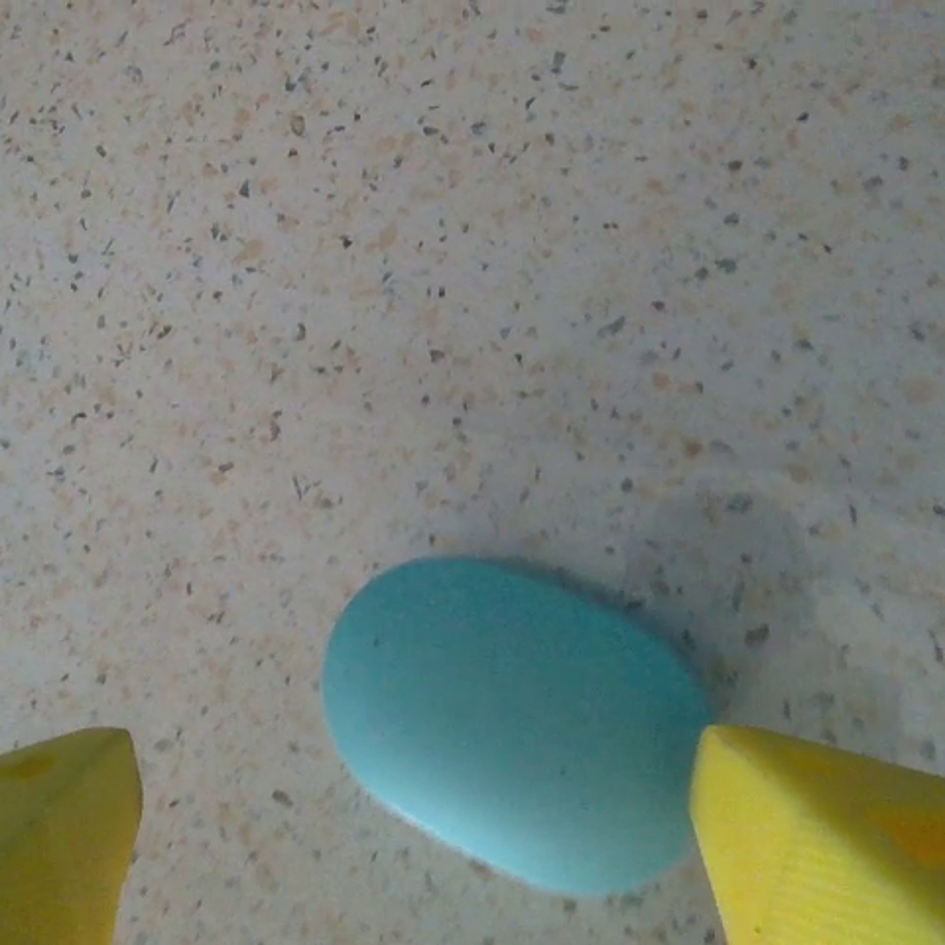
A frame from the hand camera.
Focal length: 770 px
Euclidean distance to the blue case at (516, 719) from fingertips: 22 mm
